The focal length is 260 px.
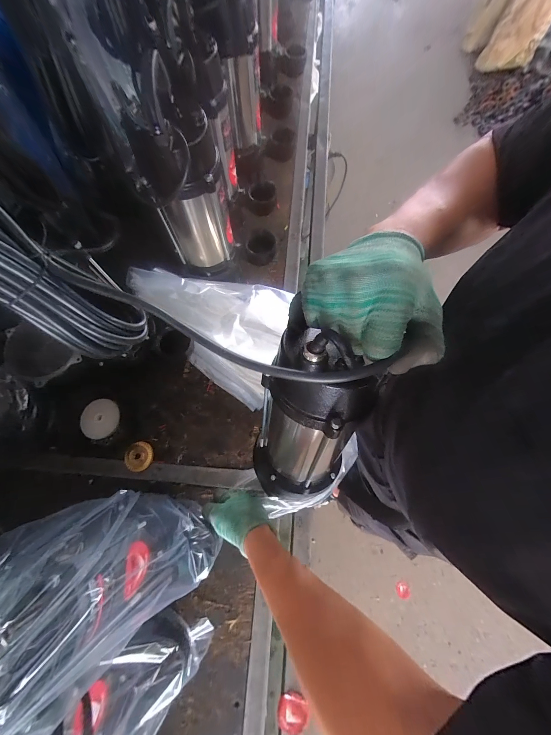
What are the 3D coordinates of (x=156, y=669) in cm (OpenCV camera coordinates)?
(-16.5, 41.9, 36.1)

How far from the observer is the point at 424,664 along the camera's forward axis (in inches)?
41.86

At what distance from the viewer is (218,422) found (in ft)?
1.896

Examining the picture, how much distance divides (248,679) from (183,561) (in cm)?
27.2

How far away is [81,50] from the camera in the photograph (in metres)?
0.525

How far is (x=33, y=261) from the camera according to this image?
19.3cm

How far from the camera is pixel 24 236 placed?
192 millimetres

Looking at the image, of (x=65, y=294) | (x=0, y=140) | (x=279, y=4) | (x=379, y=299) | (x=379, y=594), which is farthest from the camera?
(x=379, y=594)

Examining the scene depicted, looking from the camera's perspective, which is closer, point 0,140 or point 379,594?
point 0,140

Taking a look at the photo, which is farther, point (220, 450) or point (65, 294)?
point (220, 450)

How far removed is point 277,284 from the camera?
0.683 meters

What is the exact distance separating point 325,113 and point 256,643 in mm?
1490

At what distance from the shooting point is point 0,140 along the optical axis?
0.961ft

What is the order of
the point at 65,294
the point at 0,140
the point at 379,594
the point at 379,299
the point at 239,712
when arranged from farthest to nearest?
1. the point at 379,594
2. the point at 239,712
3. the point at 0,140
4. the point at 65,294
5. the point at 379,299

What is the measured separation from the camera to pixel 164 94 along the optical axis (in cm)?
35.7

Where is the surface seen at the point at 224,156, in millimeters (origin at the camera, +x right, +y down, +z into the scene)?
(-102, -425, 523)

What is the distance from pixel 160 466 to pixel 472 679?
5.056 feet

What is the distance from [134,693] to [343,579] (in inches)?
43.43

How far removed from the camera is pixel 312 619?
0.853 ft

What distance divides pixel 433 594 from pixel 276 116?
2072mm

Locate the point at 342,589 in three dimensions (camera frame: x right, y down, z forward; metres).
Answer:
(0.297, 0.977, 1.144)

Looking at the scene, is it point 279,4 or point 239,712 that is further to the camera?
point 279,4

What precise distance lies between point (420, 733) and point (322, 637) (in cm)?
8.6
